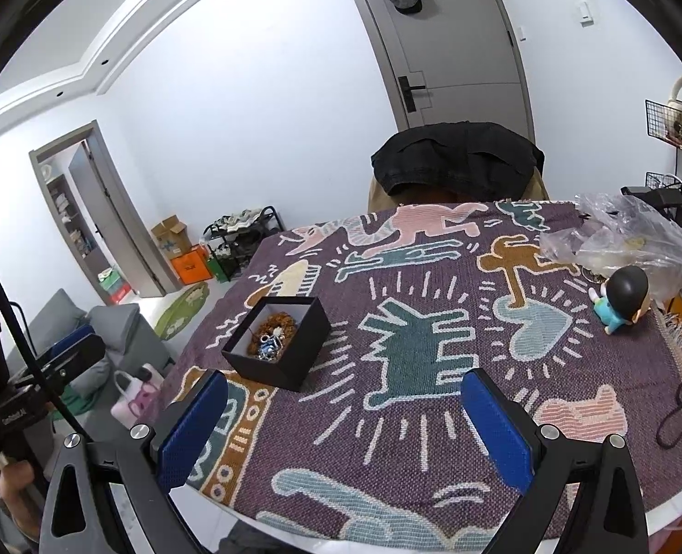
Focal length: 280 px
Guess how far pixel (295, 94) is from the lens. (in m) 1.539 m
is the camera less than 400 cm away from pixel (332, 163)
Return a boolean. true
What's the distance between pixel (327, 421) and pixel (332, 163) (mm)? 1775 mm
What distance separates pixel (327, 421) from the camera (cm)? 28.3 cm
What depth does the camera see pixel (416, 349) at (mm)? 330 mm
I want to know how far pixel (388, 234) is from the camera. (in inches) 23.2 in
